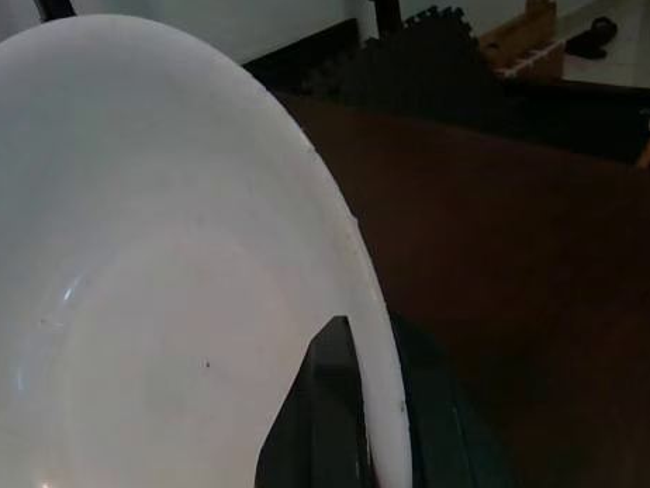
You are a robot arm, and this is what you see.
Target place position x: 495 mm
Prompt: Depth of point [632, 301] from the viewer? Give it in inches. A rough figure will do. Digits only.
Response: 10

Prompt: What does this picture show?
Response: A dark gripper holds the rim of a large white bowl-like dish over a dark brown surface, with dim clutter in the background.

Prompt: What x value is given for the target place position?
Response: The target place position has an x value of 495 mm.

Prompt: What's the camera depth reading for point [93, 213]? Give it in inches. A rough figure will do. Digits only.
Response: 5

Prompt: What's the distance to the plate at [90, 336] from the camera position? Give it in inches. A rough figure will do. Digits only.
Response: 6

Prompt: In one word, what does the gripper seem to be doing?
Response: Grasping

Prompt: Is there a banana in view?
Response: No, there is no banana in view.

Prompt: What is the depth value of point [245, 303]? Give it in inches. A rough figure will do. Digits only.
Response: 5

